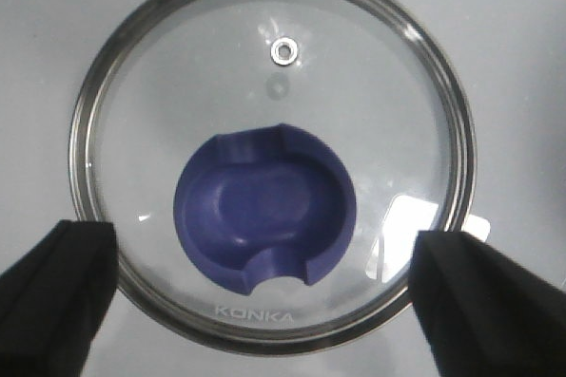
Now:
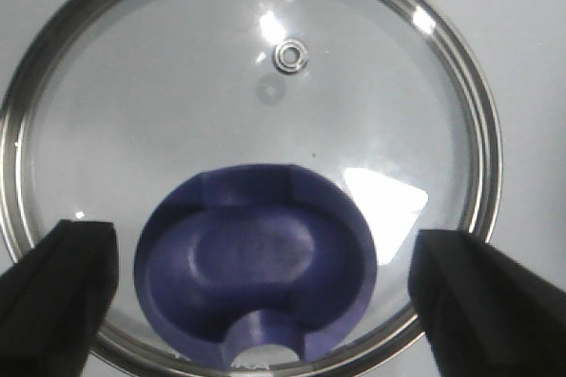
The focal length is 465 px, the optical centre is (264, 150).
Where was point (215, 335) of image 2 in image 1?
[238, 265]
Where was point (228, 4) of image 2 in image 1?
[242, 19]
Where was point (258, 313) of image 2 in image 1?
[270, 251]
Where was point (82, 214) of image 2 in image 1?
[135, 193]
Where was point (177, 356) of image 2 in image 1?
[215, 315]
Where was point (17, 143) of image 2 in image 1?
[85, 137]
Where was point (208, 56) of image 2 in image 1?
[228, 61]
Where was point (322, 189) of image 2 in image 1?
[310, 144]
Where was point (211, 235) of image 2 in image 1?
[230, 187]
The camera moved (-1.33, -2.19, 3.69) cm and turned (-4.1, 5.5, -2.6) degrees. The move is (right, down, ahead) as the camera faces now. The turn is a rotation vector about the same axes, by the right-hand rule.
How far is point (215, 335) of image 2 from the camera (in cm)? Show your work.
Same point in image 1: (238, 265)
Lens distortion: small
With the camera's turn undone = (238, 265) rotated by (4.1, -5.5, 2.6) degrees = (189, 229)
Disparity in y = 229 − 335 = -106 px
Pixels from centre = 229 − 150 = 79 px
Depth = (focal length × move down − pixels from centre × move ahead) / disparity = (465 × (-2.19) − 79 × 3.69) / (-106) = (-1018.35 − 291.51) / (-106) = -1309.86 / (-106) = 12.4 cm
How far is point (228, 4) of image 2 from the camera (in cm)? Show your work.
Same point in image 1: (242, 19)
Lens distortion: small
With the camera's turn undone = (242, 19) rotated by (4.1, -5.5, 2.6) degrees = (203, -21)
Disparity in x = 203 − 228 = -25 px
Pixels from centre = 203 − 264 = -61 px
Depth = (focal length × move right − pixels from centre × move ahead) / disparity = (465 × (-1.33) − (-61) × 3.69) / (-25) = (-618.45 − (-225.09)) / (-25) = -393.36 / (-25) = 15.7 cm
